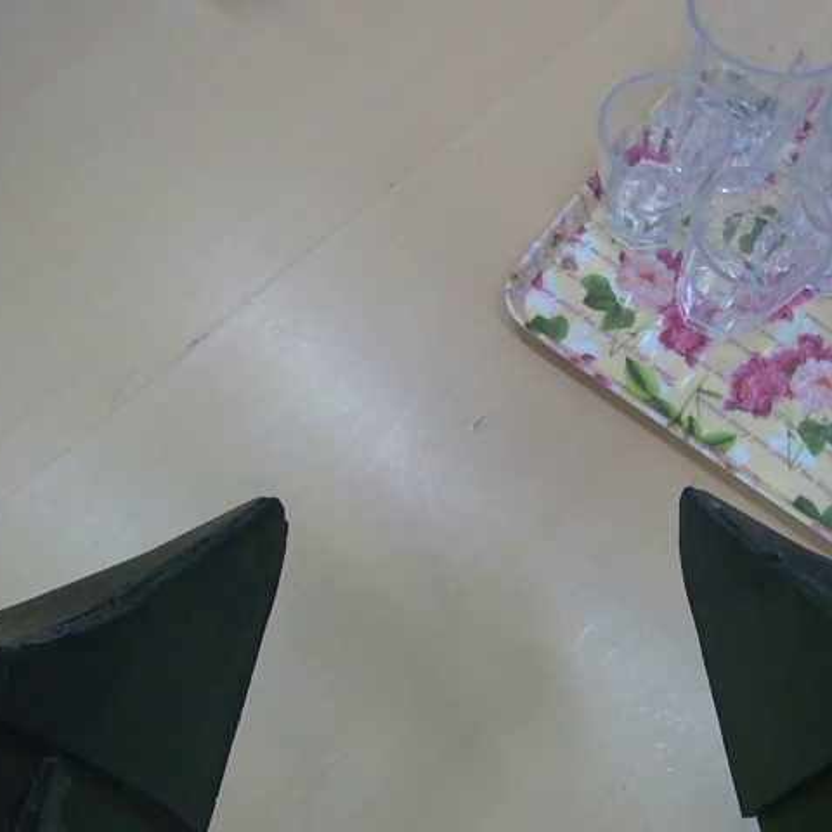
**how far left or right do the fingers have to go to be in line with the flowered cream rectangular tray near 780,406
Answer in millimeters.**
right by 148mm

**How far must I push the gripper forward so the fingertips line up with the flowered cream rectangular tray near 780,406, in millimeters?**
around 149mm

